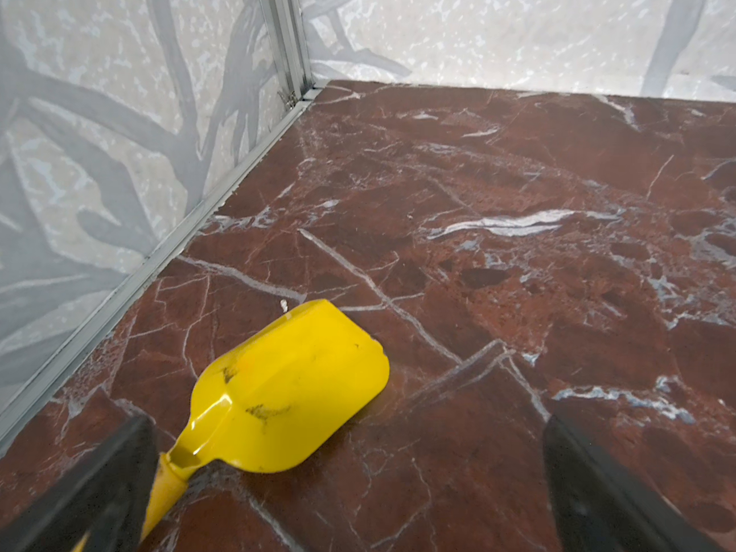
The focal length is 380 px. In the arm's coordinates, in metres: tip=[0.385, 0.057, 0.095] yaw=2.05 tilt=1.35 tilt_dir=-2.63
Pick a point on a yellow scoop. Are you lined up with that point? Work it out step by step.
Yellow scoop: pixel (287, 389)
Going straight down, the gripper lands at: (376, 543)
Gap right in the picture ≈ -0.035 m
Gap up in the picture ≈ 0.048 m
Picture right, in the arm's axes = (cos(yaw), sin(yaw)) = (cos(2.05), sin(2.05)) = (-0.461, 0.887)
Picture up, in the arm's axes = (-sin(yaw), cos(yaw)) = (-0.887, -0.461)
Move = gap right * picture right + gap up * picture up = -0.035 * (-0.461, 0.887) + 0.048 * (-0.887, -0.461) = (-0.026, -0.053) m
Target = tip + move = (0.385, 0.057) + (-0.026, -0.053) = (0.359, 0.004) m
Length of the move = sqrt((-0.026)^2 + (-0.053)^2) = 0.059 m
Lined up (within 0.02 m)? 0.059 >= 0.02, so no
